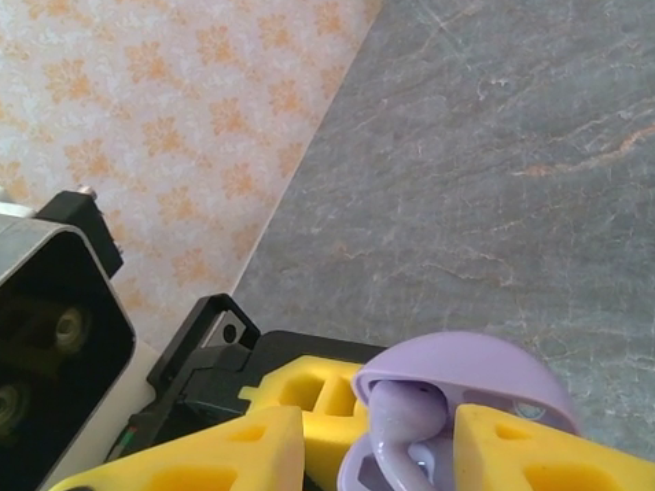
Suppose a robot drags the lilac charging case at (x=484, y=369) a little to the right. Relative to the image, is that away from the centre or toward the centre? Away from the centre.
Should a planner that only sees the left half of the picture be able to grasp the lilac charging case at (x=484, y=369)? No.
